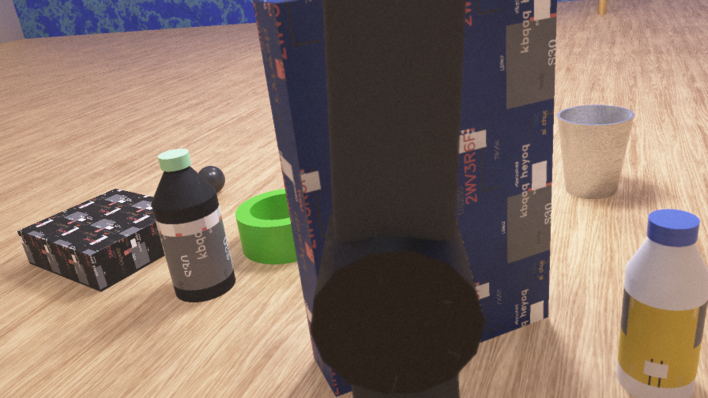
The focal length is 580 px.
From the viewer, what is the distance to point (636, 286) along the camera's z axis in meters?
0.393

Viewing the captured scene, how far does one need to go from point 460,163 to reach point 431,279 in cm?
22.0

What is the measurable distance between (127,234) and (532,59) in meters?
0.482

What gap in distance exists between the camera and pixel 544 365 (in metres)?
0.463

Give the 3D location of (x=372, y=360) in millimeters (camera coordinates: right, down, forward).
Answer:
(8, 65, 235)

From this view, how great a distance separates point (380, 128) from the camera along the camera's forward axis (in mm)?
207

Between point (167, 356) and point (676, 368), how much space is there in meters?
0.412

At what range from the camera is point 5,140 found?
1.349m

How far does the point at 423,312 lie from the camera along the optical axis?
0.737ft

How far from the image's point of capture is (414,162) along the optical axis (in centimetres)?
21.2

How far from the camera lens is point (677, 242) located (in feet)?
1.225

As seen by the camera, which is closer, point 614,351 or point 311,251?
point 311,251

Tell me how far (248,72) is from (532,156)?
148.0cm

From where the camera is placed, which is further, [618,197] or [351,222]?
[618,197]

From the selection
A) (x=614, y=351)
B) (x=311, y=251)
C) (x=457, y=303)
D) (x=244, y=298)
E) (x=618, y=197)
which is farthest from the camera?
(x=618, y=197)

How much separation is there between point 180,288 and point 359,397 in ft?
1.249

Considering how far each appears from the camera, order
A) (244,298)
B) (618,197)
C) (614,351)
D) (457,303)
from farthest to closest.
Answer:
(618,197), (244,298), (614,351), (457,303)

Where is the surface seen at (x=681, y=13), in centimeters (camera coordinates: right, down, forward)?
(108.4, -61.6, 192.4)

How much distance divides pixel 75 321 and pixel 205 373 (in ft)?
0.621

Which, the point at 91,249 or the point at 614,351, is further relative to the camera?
the point at 91,249

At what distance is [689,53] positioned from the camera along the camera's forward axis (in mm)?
1387

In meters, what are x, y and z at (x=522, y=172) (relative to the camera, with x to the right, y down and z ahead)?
(0.131, -0.021, 0.451)

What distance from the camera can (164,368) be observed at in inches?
20.19
